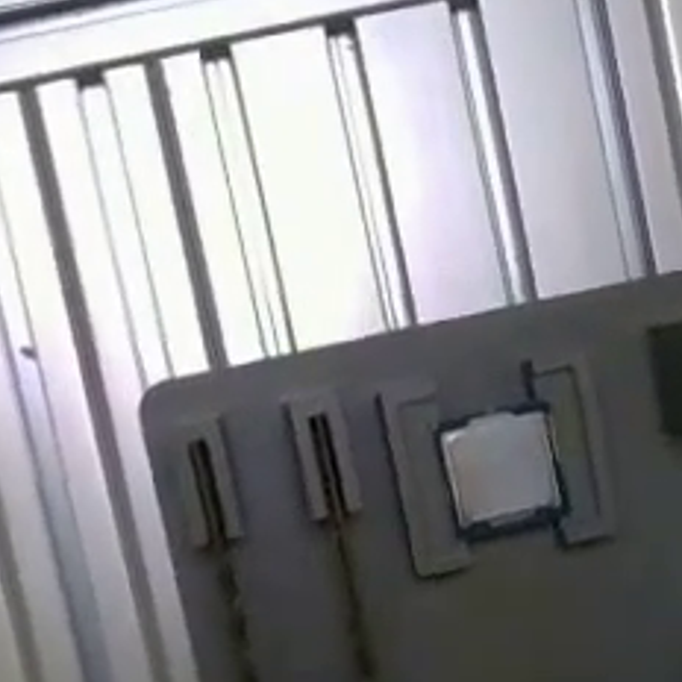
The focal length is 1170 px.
the square silver chip width across = 3 cm
lens-to-square silver chip distance = 35 cm
